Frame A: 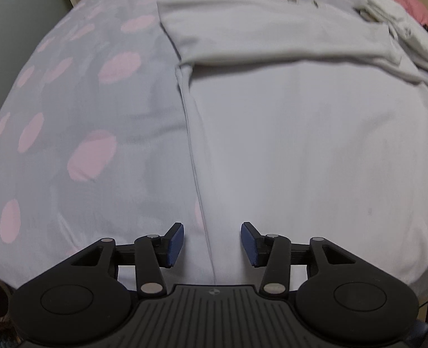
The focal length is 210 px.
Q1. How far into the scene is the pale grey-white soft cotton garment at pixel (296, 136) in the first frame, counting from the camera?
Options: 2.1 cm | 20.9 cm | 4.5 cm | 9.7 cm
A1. 20.9 cm

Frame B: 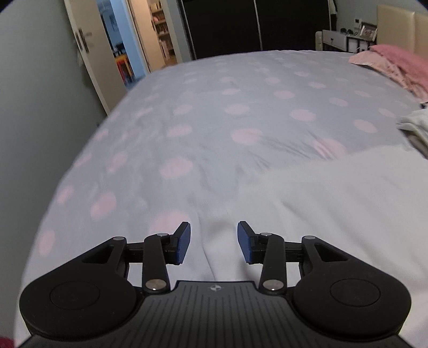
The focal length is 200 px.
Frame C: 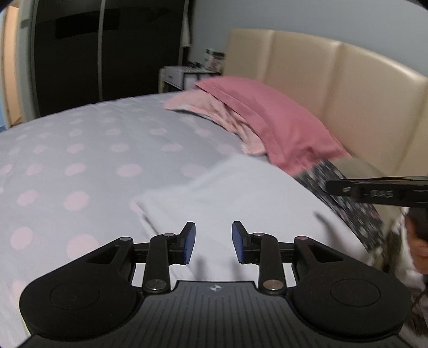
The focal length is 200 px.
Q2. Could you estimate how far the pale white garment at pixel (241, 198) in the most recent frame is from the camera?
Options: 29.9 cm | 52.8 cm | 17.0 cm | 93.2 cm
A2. 29.9 cm

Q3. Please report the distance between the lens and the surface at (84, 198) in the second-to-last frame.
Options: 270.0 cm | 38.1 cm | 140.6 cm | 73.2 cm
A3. 38.1 cm

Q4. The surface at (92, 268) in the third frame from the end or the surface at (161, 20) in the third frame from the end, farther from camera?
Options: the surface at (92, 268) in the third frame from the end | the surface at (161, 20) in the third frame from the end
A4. the surface at (161, 20) in the third frame from the end

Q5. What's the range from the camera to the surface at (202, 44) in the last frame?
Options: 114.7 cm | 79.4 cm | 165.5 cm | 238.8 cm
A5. 165.5 cm

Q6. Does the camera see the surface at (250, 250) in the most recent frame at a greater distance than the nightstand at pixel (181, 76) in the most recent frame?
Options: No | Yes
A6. No

